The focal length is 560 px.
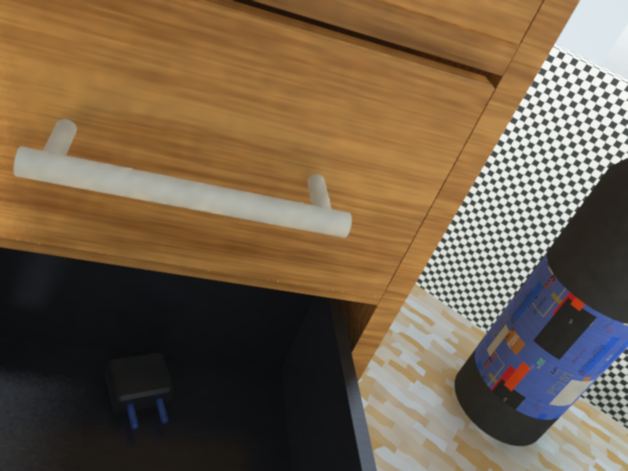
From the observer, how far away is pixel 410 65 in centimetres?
22.9

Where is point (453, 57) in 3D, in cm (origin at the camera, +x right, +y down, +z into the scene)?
(6.0, -7.6, 24.2)

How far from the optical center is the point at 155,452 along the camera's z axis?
0.356 metres

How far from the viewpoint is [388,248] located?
290 millimetres

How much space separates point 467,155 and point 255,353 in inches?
9.16

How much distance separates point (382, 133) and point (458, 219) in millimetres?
716

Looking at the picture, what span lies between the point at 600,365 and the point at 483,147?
0.803ft

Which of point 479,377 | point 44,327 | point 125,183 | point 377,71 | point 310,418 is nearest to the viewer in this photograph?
point 125,183

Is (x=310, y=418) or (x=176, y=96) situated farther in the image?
(x=310, y=418)

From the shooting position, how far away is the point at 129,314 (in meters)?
0.385

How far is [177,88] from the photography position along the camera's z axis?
22.3 centimetres

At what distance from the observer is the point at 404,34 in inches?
9.18

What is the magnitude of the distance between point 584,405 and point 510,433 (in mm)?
127

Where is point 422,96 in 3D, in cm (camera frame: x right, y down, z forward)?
(4.6, -5.9, 23.9)

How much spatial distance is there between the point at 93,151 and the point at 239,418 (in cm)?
23.1

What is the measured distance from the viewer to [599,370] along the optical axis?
426 mm

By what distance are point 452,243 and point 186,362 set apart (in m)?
0.634

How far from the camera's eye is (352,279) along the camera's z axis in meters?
0.301

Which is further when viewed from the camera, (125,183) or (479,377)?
(479,377)

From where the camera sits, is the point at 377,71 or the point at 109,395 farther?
the point at 109,395

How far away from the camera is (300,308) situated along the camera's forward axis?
40.1cm

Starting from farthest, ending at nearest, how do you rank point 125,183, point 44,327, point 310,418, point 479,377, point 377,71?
point 479,377 → point 44,327 → point 310,418 → point 377,71 → point 125,183

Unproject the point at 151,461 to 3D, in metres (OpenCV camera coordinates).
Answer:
(-0.101, 0.141, 0.351)
